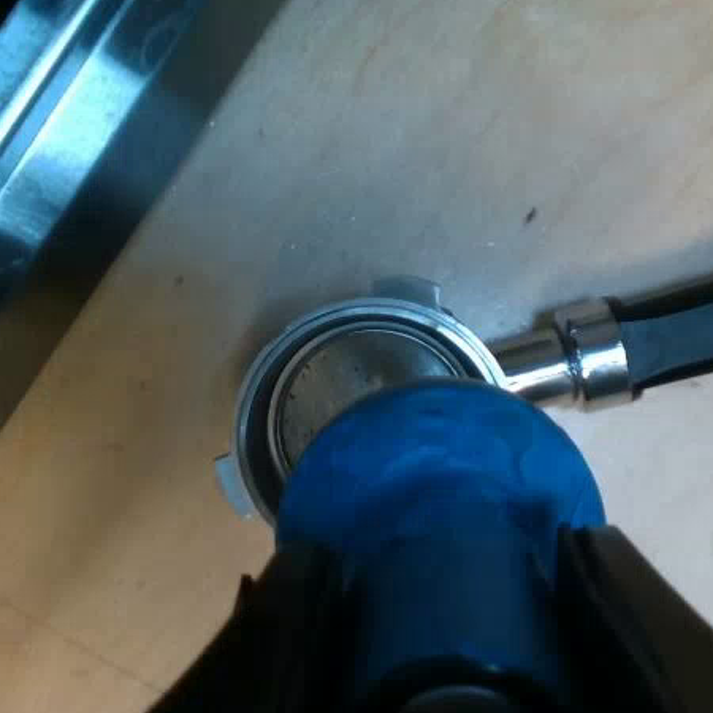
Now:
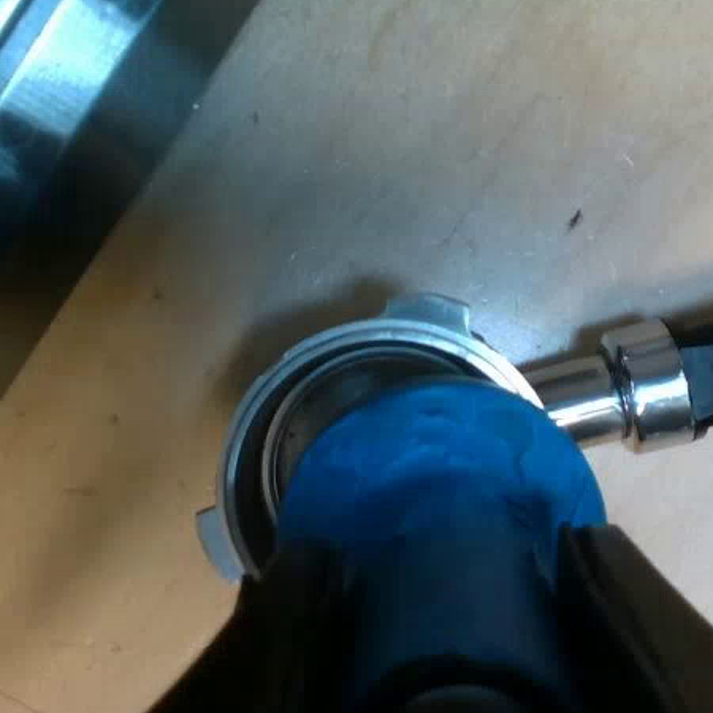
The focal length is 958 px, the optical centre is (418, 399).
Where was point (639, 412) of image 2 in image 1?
[585, 376]
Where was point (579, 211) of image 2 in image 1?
[533, 209]
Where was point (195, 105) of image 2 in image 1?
[211, 123]
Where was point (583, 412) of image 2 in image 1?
[538, 377]
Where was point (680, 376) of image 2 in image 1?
[619, 346]
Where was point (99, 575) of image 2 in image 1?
[127, 520]
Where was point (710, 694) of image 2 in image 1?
on the gripper
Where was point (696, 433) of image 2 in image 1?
[634, 394]
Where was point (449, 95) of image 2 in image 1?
[422, 113]
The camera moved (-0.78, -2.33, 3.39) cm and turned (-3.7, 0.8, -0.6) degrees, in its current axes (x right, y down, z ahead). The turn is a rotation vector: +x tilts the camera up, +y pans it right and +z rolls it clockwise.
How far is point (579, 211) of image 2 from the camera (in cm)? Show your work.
In image 1: (533, 209)
Lens distortion: small
Corrected for the turn = (533, 209) rotated by (3.7, -0.8, 0.6) degrees = (523, 145)
Disparity in y = 145 - 211 = -66 px
Pixels from centre = 145 - 399 = -254 px
Depth = (focal length * move down - pixels from centre * move ahead) / disparity = (958 * (-2.33) - (-254) * 3.39) / (-66) = (-2232.14 - (-861.06)) / (-66) = -1371.08 / (-66) = 20.8 cm
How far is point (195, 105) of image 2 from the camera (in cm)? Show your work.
In image 1: (211, 123)
Lens distortion: small
Corrected for the turn = (211, 123) rotated by (3.7, -0.8, 0.6) degrees = (196, 51)
Disparity in y = 51 - 105 = -54 px
Pixels from centre = 51 - 399 = -348 px
Depth = (focal length * move down - pixels from centre * move ahead) / disparity = (958 * (-2.33) - (-348) * 3.39) / (-54) = (-2232.14 - (-1179.72)) / (-54) = -1052.42 / (-54) = 19.5 cm
